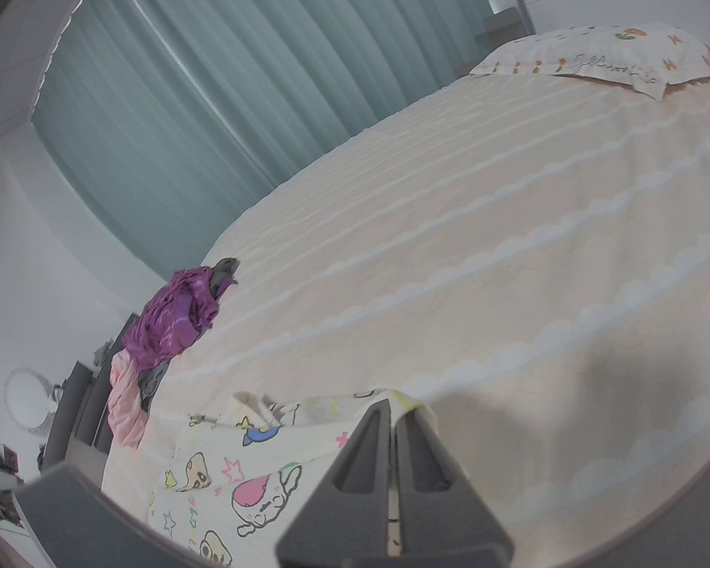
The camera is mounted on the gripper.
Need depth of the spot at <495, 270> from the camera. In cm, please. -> 14.9 cm
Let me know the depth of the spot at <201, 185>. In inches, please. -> 56.3 in
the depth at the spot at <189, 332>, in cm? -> 42.1 cm
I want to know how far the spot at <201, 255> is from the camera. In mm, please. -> 1839 mm
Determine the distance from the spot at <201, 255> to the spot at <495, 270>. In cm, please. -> 220.8 cm
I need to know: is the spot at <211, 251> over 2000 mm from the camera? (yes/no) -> no
